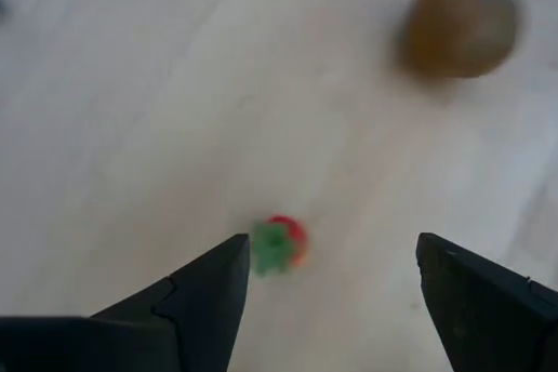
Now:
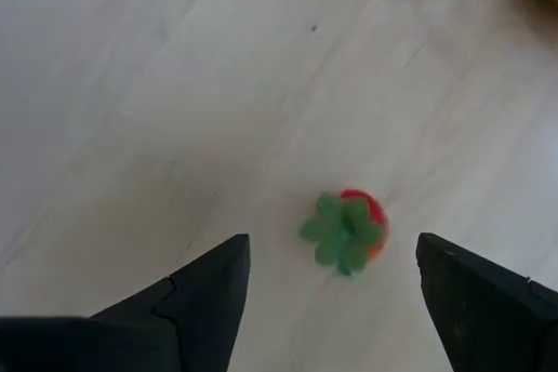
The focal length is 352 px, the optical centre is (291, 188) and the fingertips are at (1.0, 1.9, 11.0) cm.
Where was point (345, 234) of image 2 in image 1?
[273, 248]
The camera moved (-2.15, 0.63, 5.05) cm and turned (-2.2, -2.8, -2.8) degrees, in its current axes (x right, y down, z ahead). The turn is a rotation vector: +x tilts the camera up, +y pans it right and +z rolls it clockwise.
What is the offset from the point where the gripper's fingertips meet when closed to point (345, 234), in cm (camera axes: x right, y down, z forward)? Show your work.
Match in image 1: (273, 248)
Lens distortion: small
With the camera's turn undone = (273, 248) rotated by (2.2, 2.8, 2.8) degrees = (288, 234)
Shift in x = 288 - 345 = -57 px
Pixels from centre = 288 - 291 = -3 px
Depth = (focal length * move right - pixels from centre * move ahead) / shift = (352 * (-2.15) - (-3) * 5.05) / (-57) = (-756.8 - (-15.15)) / (-57) = -741.65 / (-57) = 13.0 cm
Right of the camera = (x - centre x) * depth / focal length = (345 - 291) * 13.0 / 352 = 2.0 cm
Down from the camera = (y - centre y) * depth / focal length = (234 - 188) * 13.0 / 352 = 1.7 cm
From the fingertips = (right, down, depth) - fingertips = (2.0, 1.7, 13.0) - (1.0, 1.9, 11.0) = (1.0, -0.2, 2.0) cm
Between the fingers? no
